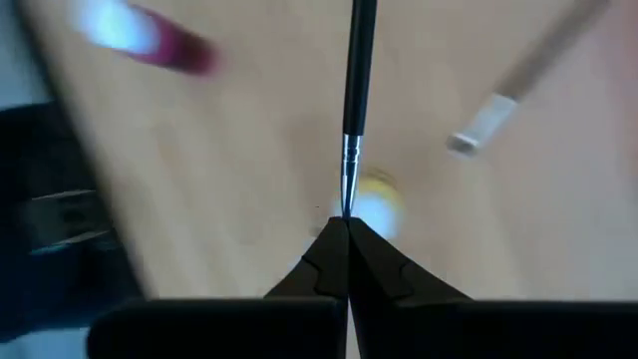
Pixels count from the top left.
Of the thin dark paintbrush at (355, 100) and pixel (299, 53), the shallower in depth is the thin dark paintbrush at (355, 100).
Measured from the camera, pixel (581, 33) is 219 mm away.
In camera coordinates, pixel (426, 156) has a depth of 252 mm.
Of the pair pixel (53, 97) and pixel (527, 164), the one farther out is pixel (53, 97).
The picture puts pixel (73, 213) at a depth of 294 mm.
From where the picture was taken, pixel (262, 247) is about 292 mm away.
